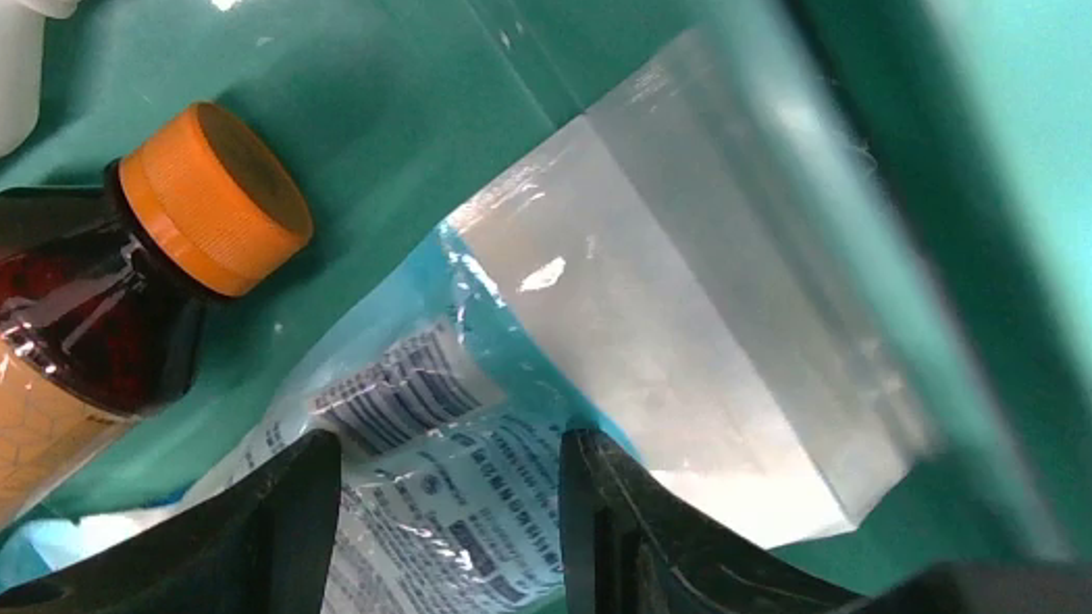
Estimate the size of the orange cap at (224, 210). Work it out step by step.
True span ≈ 2.9 cm
Edges: (160, 129), (272, 271)
Apparent span = √((272 - 160)² + (271 - 129)²) = 181 px
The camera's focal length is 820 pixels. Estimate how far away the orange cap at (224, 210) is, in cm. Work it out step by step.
Distance from the camera = focal length × true span / apparent span = 820 × 2.9 / 181 = 13.1 cm
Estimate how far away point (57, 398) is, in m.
0.131
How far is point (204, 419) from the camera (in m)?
0.183
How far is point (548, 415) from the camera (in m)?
0.145
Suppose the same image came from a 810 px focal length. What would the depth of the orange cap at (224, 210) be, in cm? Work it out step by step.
Distance from the camera = focal length × true span / apparent span = 810 × 2.9 / 181 = 13.0 cm
